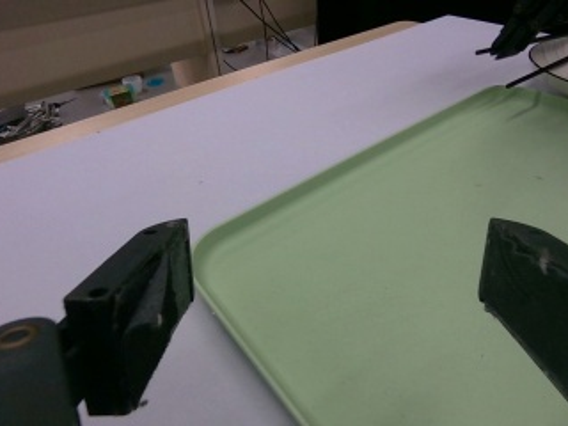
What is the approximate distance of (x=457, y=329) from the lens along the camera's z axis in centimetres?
19.2

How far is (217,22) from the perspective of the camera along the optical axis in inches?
58.93

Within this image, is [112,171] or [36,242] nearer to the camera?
[36,242]

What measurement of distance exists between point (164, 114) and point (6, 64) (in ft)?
3.456

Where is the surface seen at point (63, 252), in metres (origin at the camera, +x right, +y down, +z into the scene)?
(-0.148, 0.027, 0.266)

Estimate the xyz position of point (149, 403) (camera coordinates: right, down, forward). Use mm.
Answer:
(-61, 88, 180)

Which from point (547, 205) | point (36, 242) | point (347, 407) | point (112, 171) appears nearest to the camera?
point (347, 407)

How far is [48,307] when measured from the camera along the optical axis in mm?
229

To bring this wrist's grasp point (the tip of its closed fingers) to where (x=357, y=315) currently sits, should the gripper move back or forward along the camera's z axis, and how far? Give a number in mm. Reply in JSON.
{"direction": "forward", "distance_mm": 93}

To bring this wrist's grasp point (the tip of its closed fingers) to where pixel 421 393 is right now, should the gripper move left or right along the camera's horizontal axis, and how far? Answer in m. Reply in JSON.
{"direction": "right", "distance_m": 0.045}

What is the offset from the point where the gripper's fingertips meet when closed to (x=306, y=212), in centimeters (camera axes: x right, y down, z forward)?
(-0.1, -0.7, 16.1)

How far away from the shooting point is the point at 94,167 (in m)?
0.349

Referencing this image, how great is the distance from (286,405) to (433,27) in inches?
24.50

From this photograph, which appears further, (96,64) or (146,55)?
(146,55)

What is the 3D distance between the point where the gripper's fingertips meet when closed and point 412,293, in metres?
0.120

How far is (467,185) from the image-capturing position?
0.279m

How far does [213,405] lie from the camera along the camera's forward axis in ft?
0.578

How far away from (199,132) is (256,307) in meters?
0.227

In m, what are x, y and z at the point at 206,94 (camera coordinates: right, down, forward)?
(-0.090, -0.139, 0.456)

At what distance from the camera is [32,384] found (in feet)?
0.172

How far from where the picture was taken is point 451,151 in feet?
1.033

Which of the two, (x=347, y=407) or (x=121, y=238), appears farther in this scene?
(x=121, y=238)

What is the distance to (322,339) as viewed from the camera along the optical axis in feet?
0.640

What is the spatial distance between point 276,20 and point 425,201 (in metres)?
1.504

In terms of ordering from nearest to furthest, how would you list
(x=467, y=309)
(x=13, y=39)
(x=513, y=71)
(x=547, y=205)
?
(x=467, y=309) < (x=547, y=205) < (x=513, y=71) < (x=13, y=39)

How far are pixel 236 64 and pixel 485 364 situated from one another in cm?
175.4

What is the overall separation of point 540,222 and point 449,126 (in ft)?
0.443
